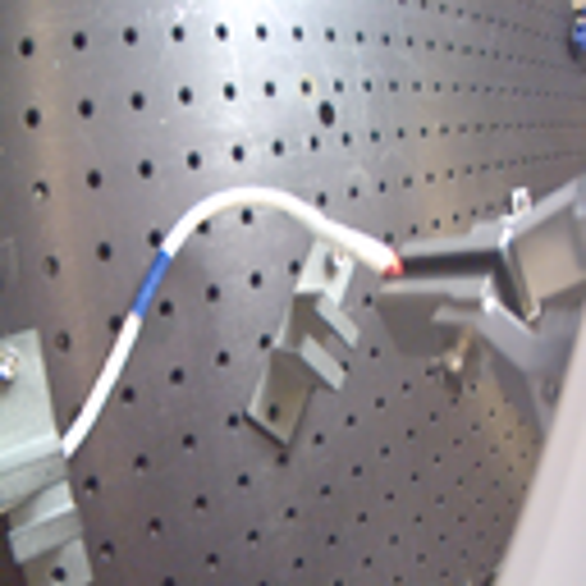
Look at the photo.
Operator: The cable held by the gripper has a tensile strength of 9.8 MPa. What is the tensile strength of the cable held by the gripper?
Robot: 9.8 MPa
Operator: Please give distance of the point at (267,144) from the point at (272,359). (Unit: inches) Just the number.
Robot: 3.3
Operator: Give the 3D distance separating the fixture located at (309,345) and the point at (84,542). (Unit: inches) Just the number.
Robot: 4.9
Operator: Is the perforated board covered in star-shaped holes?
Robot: No, the holes are round.
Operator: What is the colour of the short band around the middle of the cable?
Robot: Blue
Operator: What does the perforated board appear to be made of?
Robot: Metal
